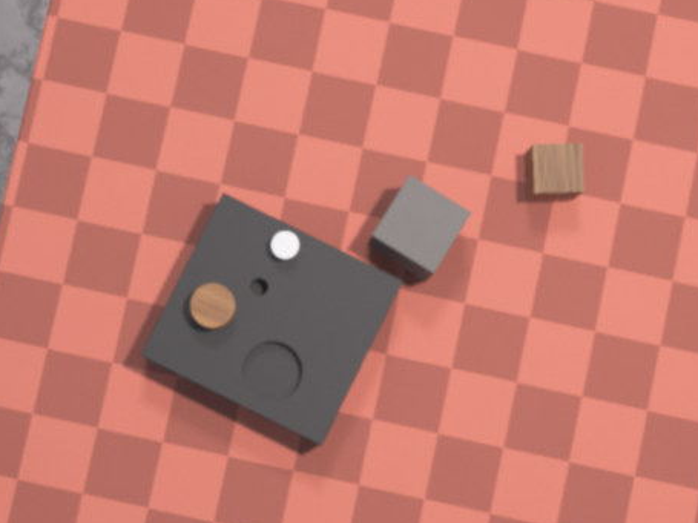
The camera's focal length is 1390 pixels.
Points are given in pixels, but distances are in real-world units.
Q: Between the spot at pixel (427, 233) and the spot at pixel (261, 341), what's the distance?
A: around 12.0 cm
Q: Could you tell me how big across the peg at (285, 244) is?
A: around 1.6 cm
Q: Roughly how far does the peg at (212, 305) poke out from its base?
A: around 1.4 cm
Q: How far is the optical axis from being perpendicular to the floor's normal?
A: around 82 deg
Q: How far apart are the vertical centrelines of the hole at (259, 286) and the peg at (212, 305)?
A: around 3.1 cm
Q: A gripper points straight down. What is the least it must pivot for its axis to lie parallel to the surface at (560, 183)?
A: around 88 deg
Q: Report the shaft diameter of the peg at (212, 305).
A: around 2.7 cm
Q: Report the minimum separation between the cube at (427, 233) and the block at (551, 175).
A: around 4.3 cm
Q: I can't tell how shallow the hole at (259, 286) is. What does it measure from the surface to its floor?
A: around 1.2 cm
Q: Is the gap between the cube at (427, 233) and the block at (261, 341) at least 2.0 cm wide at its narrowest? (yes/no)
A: no
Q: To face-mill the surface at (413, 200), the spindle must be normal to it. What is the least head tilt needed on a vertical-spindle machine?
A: around 0 deg
